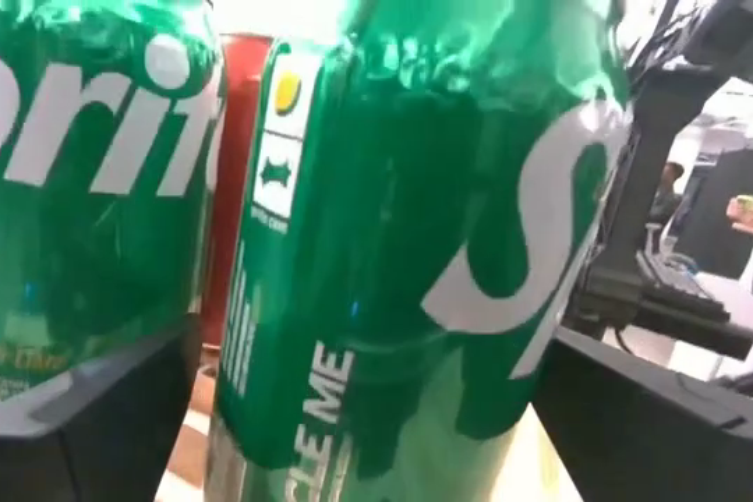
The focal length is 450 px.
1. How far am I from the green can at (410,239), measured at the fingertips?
5.0 centimeters
